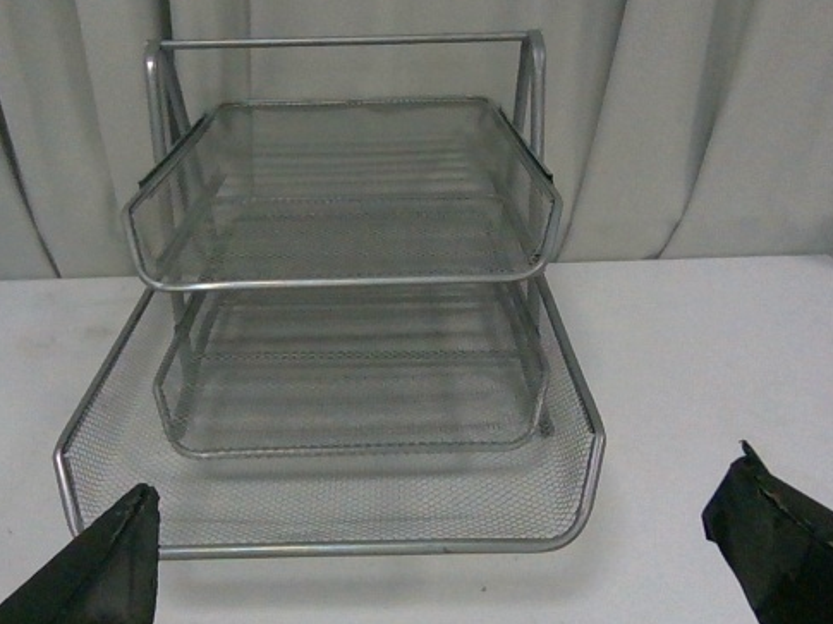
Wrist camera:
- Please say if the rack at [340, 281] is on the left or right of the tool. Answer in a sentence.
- Horizontally, the rack at [340, 281] is offset from the gripper to the left.
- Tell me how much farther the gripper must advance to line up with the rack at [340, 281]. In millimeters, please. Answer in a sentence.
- The rack at [340, 281] lies ahead of the gripper tips, along the gripper axis, by 277mm.
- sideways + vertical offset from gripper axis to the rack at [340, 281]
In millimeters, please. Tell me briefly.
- The gripper should go 18mm left and 100mm down.
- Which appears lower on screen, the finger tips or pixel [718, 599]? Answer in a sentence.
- Pixel [718, 599] is lower in the camera image.
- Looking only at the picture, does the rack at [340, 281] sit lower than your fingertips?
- No.
